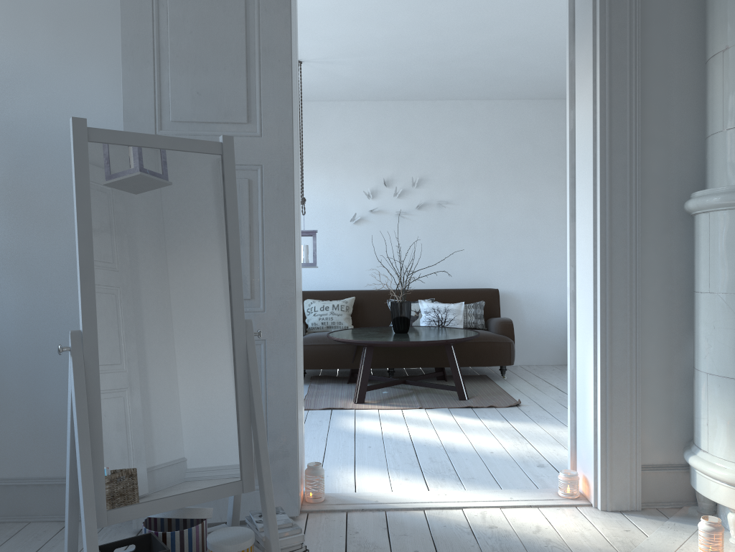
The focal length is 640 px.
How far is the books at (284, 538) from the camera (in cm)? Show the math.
Endpoints: (254, 543), (304, 534)
Real size: about 16.6 cm
Apparent size = sqrt((304 - 254)^2 + (543 - 534)^2) = 51 px
Distance from the camera = focal length * real size / apparent size = 640 * 16.6 / 51 = 208.3 cm
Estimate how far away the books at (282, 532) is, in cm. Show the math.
Endpoints: (247, 525), (302, 531)
Real size: about 18.4 cm
Apparent size = sqrt((302 - 247)^2 + (531 - 525)^2) = 55 px
Distance from the camera = focal length * real size / apparent size = 640 * 18.4 / 55 = 214.1 cm
